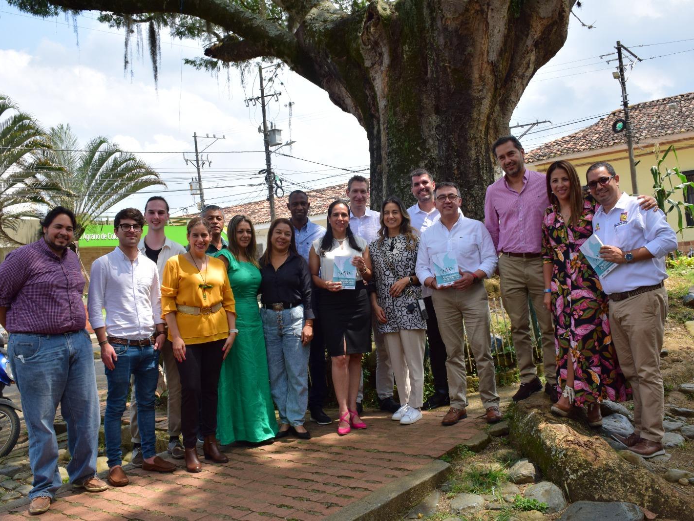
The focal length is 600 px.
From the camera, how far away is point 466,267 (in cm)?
522

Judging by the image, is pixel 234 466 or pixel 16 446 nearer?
pixel 234 466

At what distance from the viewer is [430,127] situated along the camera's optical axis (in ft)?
22.7

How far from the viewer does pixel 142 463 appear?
16.0ft

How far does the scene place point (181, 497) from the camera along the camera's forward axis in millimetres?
4128

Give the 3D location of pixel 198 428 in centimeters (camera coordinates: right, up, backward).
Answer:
(-119, -134, -481)

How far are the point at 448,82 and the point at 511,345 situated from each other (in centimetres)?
304

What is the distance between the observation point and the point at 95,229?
80.0 feet

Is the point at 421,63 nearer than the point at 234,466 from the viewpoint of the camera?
No

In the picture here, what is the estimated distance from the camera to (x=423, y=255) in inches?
213

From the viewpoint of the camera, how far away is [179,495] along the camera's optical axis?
4159 mm

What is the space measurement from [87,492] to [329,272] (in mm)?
2594

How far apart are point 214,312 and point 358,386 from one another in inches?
61.3

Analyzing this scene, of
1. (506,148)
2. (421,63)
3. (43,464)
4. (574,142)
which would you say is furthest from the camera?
(574,142)

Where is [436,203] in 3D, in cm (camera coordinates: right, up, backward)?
(79, 50, -535)

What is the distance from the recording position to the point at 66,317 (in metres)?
4.19

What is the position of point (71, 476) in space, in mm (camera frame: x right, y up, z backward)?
(-2017, -1583, -4406)

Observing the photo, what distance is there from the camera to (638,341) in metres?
4.27

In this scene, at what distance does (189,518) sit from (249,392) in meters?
1.49

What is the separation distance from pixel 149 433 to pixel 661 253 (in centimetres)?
402

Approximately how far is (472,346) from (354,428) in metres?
1.27

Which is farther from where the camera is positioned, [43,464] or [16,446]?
[16,446]

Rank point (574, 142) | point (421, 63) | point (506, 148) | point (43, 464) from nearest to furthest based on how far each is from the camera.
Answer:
1. point (43, 464)
2. point (506, 148)
3. point (421, 63)
4. point (574, 142)
